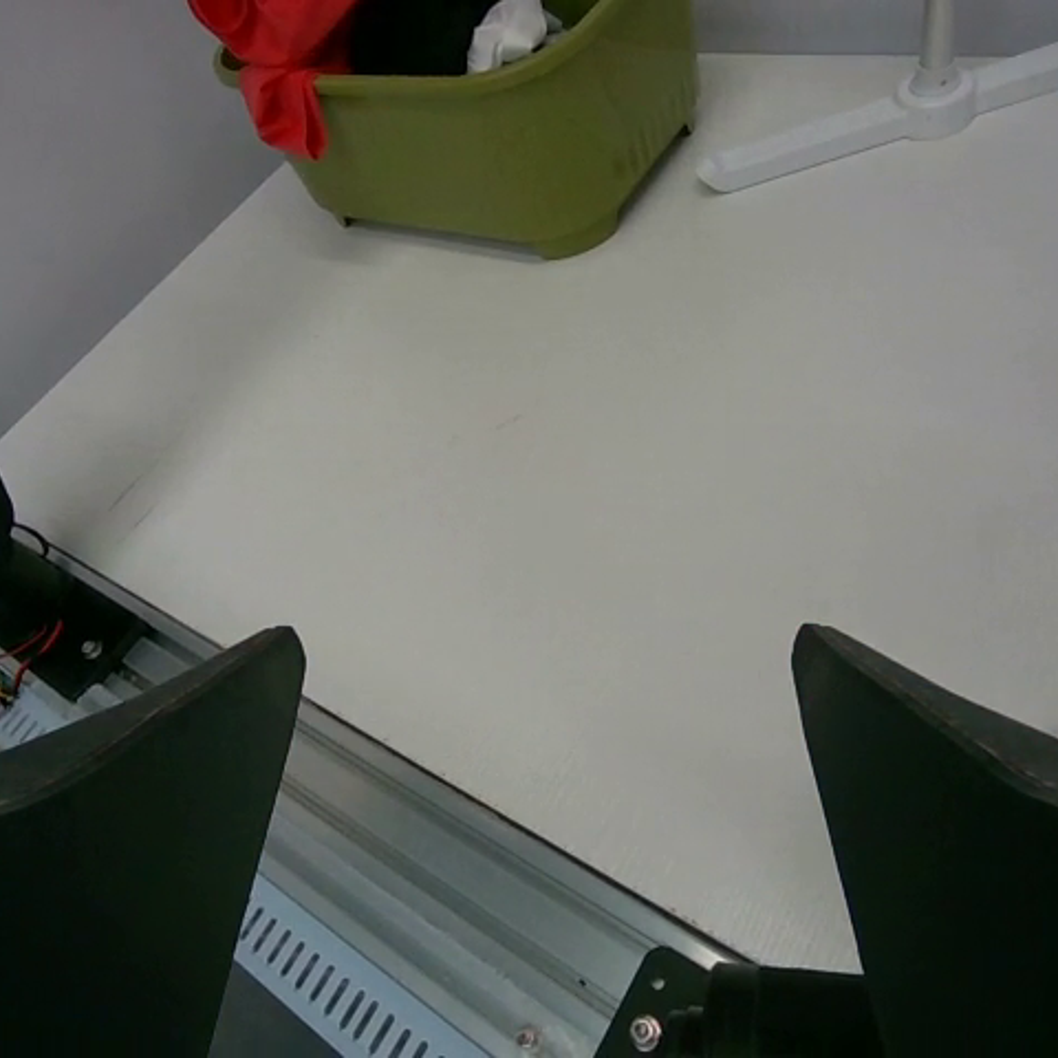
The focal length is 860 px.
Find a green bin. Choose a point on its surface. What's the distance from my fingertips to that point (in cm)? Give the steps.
Where the fingertips would meet: pixel (543, 641), depth ~ 14.9 cm
Green bin: pixel (527, 153), depth ~ 61.5 cm
Ahead = object depth - fingertip depth = 61.5 - 14.9 = 46.6 cm
Right of the fingertips ~ -1.5 cm
Down from the fingertips ~ -29.5 cm
Distance = sqrt(ahead**2 + right**2 + down**2) = sqrt(46.6**2 + (-1.5)**2 + (-29.5)**2) = 55.2 cm
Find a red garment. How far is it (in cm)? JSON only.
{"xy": [287, 42], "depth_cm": 63.5}
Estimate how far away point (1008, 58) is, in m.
0.654
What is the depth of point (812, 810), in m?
0.406
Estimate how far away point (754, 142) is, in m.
0.683
